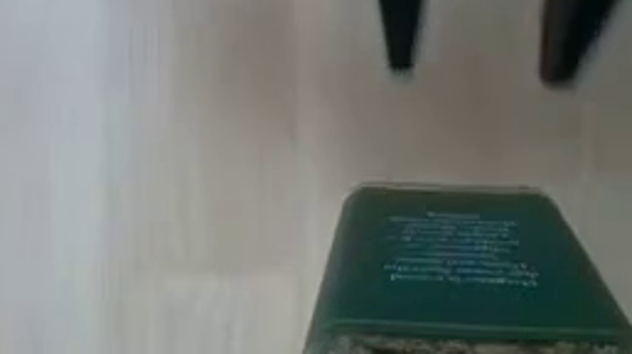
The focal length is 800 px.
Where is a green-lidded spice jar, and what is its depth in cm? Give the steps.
Pixel: (473, 333)
Edges: (310, 329), (630, 327)
Span in pixels = sqrt((630 - 310)**2 + (329 - 327)**2) = 320 px
Physical span ~ 3.8 cm
Distance = focal length * physical span / span in pixels = 800 * 3.8 / 320 = 9.5 cm
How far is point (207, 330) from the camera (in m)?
0.19
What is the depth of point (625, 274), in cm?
19.5
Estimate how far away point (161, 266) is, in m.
0.19
